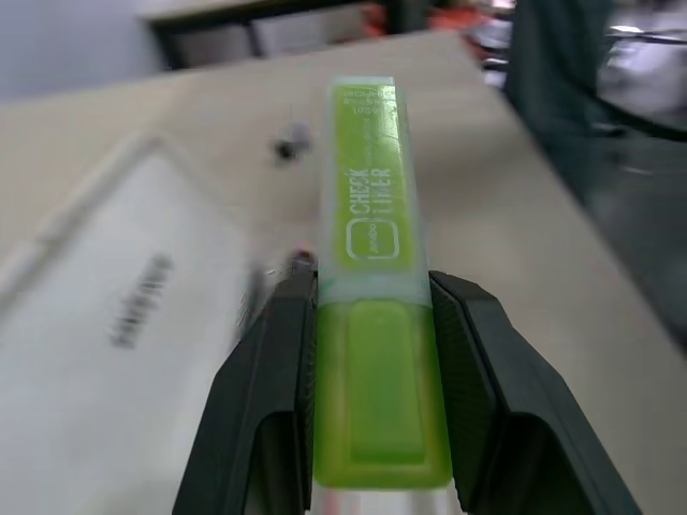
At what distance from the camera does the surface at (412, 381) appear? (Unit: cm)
7.5

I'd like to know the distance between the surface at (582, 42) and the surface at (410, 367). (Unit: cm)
105.4

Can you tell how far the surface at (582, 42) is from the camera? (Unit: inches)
34.5

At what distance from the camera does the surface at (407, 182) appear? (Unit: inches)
4.2

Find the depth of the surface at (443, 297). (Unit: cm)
7.9

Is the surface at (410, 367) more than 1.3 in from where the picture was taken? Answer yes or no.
yes

